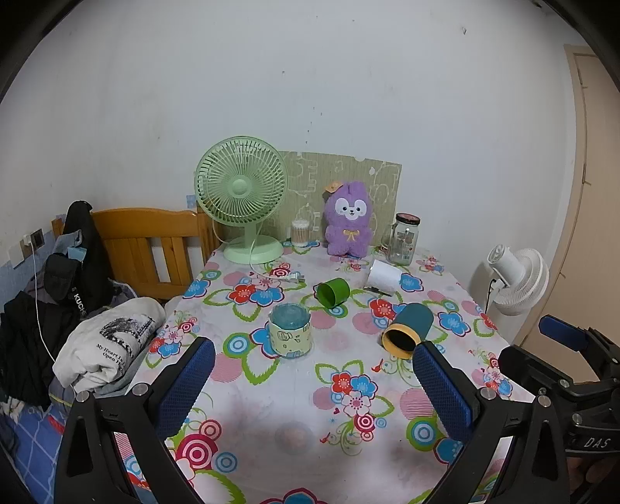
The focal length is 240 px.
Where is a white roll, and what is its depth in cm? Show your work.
Pixel: (384, 277)
Edges: (380, 291), (389, 264)
Size in pixels = √((389 − 380)² + (291 − 264)²) = 28 px
True size ≈ 6.4 cm
Depth = focal length × true size / size in pixels = 240 × 6.4 / 28 = 54.9 cm
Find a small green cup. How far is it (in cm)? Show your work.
Pixel: (332, 293)
Edges: (318, 300), (348, 285)
Size in pixels = √((348 − 318)² + (300 − 285)²) = 34 px
True size ≈ 7.2 cm
Depth = focal length × true size / size in pixels = 240 × 7.2 / 34 = 50.8 cm
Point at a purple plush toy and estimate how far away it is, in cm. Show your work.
Pixel: (347, 207)
Edges: (326, 219), (369, 219)
Size in pixels = 369 − 326 = 43 px
True size ≈ 12.5 cm
Depth = focal length × true size / size in pixels = 240 × 12.5 / 43 = 69.8 cm
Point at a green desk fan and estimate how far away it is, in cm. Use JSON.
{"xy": [240, 179], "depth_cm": 47.2}
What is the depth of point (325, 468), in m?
0.205
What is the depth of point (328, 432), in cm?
25.0
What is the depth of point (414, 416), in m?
0.265
